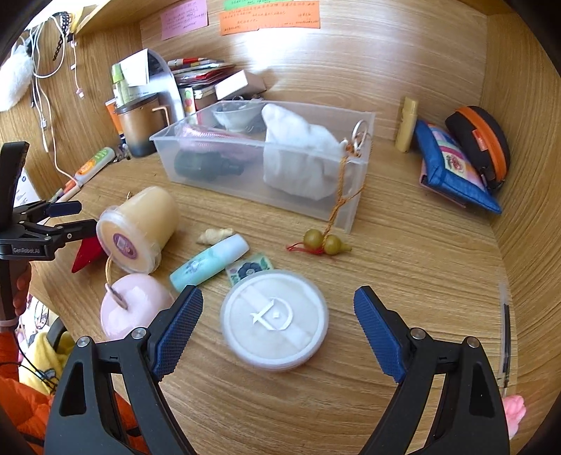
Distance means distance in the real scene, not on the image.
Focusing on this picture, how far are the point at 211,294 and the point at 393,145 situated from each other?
15.34 inches

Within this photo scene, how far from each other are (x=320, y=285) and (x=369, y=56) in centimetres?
38.3

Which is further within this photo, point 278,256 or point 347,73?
point 347,73

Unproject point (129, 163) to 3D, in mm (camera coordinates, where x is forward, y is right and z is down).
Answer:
(343, -292, -137)

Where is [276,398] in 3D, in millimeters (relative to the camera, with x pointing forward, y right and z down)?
(107, 0, 104)

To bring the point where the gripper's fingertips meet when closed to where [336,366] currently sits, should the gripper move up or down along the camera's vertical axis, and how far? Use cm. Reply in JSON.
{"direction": "down", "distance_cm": 5.2}

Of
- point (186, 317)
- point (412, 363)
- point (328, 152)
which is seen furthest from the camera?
point (328, 152)

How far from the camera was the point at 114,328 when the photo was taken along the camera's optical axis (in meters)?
0.101

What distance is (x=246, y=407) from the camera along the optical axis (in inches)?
4.02

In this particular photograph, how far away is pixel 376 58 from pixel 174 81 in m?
0.360

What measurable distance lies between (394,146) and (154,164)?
1.432 ft

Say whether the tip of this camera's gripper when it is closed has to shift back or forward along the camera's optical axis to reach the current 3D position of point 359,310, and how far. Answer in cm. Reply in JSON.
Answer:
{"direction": "back", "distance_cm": 3.0}

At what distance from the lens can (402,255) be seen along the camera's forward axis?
179 mm

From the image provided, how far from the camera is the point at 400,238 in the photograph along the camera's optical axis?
0.192 meters

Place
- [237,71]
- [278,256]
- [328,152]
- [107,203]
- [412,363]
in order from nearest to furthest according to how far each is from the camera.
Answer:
[412,363], [328,152], [278,256], [107,203], [237,71]

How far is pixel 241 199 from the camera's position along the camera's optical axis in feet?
0.790

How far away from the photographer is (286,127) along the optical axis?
0.541 feet

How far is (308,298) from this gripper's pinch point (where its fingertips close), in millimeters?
19

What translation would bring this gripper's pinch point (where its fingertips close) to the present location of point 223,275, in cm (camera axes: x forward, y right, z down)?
(4.4, -4.5, -0.1)

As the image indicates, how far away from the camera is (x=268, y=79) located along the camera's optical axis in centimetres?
35.9

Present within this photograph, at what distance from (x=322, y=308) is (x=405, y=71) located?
1.323ft

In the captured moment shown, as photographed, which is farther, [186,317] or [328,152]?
[328,152]

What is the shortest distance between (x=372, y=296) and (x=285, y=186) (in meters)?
0.134

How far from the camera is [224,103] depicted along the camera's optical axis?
0.316m

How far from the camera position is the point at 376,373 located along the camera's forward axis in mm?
112

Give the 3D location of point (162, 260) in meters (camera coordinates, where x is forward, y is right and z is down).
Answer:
(0.186, -0.109, 0.027)

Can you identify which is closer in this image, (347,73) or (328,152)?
(328,152)
